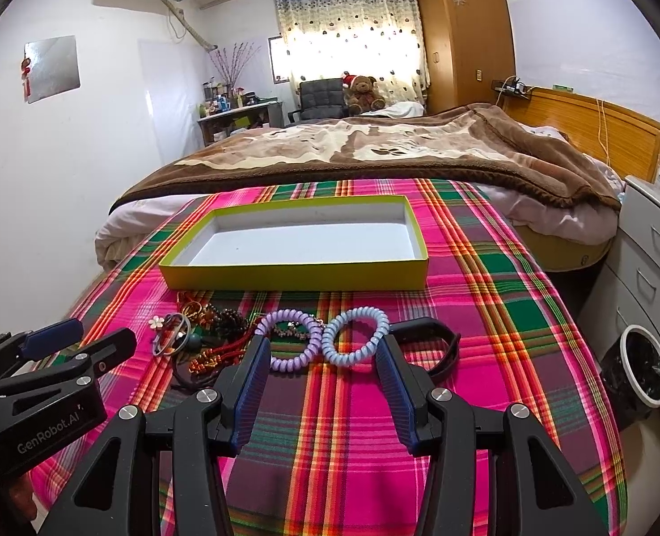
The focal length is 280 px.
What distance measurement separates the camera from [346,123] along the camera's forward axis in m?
1.571

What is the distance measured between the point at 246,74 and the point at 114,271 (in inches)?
109.33

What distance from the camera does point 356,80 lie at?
84.06 inches

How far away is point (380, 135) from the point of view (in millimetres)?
1249

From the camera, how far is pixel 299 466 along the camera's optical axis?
12.8 cm

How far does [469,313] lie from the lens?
213 mm

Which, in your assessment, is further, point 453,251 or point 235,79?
point 235,79

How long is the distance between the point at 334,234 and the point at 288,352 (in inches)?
6.92

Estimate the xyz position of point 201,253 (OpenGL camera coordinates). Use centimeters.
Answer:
(-17.0, 2.0, -33.8)

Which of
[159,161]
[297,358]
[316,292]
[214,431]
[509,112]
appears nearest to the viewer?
[214,431]

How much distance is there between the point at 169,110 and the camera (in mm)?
1692

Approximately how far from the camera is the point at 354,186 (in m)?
0.471

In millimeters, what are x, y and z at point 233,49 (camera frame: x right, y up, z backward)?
(-958, 2241, -2026)

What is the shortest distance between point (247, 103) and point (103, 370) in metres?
2.823

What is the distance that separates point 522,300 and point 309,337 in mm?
201

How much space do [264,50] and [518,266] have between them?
294.6cm

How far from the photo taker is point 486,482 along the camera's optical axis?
10.1 centimetres

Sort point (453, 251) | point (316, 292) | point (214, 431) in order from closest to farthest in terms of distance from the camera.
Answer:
point (214, 431)
point (316, 292)
point (453, 251)

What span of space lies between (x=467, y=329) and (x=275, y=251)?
8.75 inches

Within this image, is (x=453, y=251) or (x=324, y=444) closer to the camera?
(x=324, y=444)

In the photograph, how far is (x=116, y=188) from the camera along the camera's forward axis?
4.240ft

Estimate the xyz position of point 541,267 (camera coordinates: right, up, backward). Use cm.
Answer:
(24.2, 0.2, -24.7)

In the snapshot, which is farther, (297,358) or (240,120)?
(240,120)
